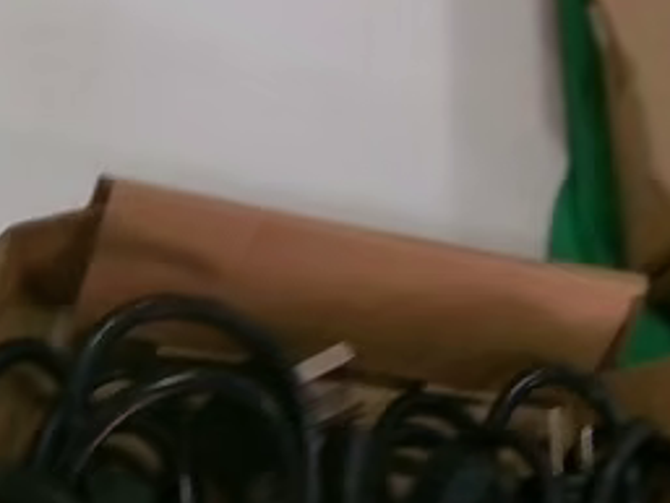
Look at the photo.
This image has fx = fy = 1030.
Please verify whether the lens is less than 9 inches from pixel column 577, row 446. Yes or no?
no
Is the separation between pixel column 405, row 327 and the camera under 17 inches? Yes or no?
yes
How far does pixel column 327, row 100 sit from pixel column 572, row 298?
The real-world distance between pixel column 572, row 298 and pixel column 327, row 100 is approximately 4.7 inches.
